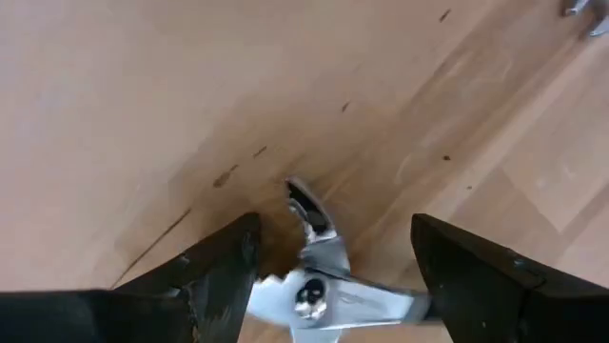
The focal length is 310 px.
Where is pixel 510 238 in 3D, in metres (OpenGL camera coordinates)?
(0.088, -0.028, -0.132)

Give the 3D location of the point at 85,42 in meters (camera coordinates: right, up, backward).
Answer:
(-0.069, 0.041, -0.094)

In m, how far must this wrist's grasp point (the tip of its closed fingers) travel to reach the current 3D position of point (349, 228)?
0.010

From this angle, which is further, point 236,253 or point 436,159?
point 436,159

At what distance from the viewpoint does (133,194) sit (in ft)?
0.332

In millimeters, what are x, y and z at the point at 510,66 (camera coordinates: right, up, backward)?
(83, 44, -124)

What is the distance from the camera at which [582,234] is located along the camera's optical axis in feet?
0.457

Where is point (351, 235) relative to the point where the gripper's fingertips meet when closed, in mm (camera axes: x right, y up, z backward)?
(7, -4, -8)

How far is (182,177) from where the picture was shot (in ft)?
0.340

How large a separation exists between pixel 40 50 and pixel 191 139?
0.050 metres

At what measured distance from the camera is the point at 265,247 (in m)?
0.109

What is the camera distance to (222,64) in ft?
0.337

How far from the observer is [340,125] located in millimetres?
113

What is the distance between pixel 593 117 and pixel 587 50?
0.029 metres

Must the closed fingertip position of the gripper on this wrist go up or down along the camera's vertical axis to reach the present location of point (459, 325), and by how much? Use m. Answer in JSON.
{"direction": "down", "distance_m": 0.021}

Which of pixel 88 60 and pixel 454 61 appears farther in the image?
pixel 454 61

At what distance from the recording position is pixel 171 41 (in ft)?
0.325

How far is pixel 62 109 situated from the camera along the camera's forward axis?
9.5cm

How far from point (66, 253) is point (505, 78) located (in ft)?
0.569

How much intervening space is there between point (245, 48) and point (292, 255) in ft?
0.242

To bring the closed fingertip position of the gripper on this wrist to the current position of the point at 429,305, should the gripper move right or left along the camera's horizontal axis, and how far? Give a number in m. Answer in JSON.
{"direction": "right", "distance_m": 0.036}

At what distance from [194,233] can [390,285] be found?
0.255 ft

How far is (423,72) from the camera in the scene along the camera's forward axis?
117 mm

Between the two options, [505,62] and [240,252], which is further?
[505,62]

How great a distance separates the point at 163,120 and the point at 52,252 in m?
0.055
